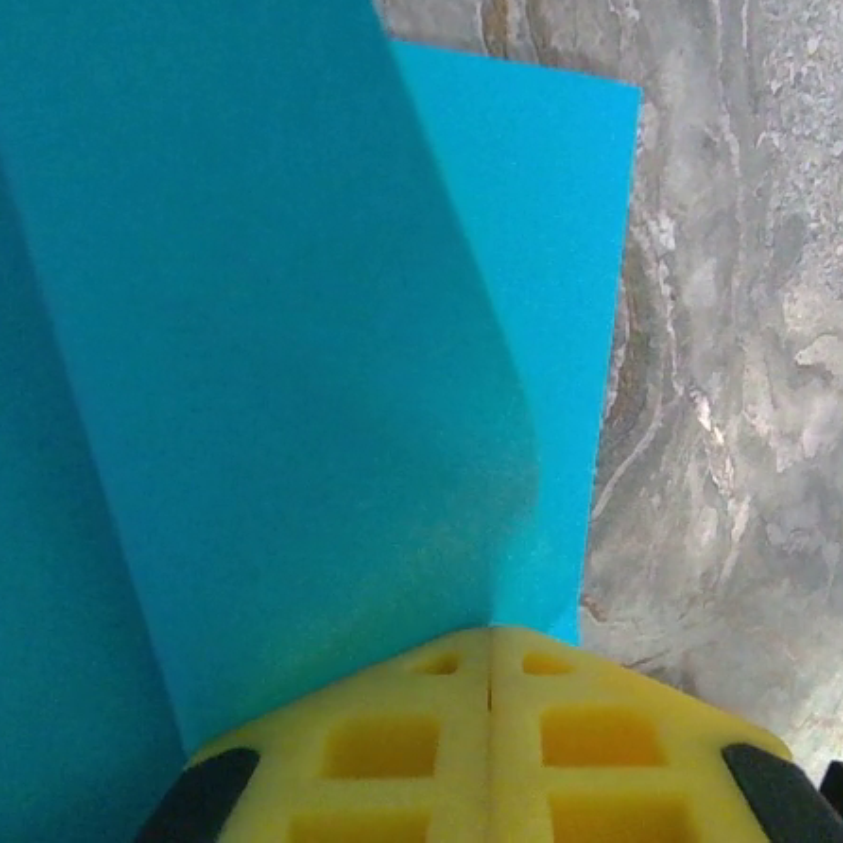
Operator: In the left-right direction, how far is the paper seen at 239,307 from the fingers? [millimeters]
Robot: 20 to the left
